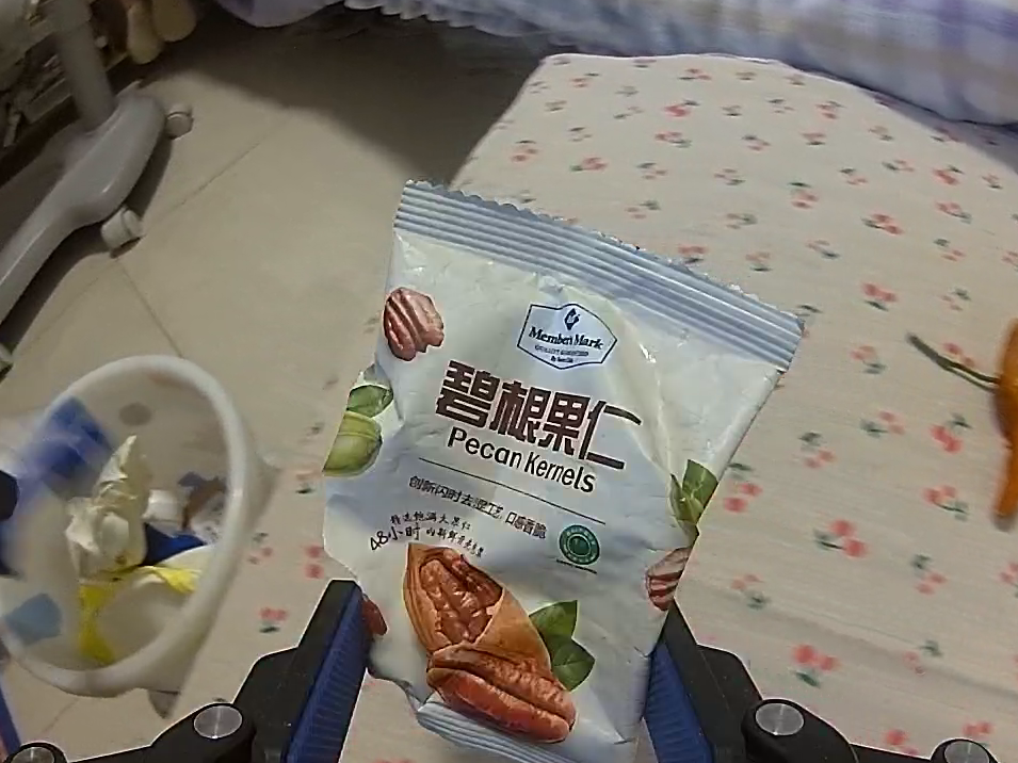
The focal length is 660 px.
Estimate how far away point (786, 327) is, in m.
0.10
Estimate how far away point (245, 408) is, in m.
0.69
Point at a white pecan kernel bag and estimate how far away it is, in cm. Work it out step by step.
Location: (545, 422)
Edges: (343, 416), (690, 551)
Size in the image = sqrt((690 - 343)^2 + (551 - 416)^2) = 372 px
Actual size: about 6.3 cm
Depth = focal length * actual size / size in the image = 660 * 6.3 / 372 = 11.2 cm
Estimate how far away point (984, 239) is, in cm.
24.4
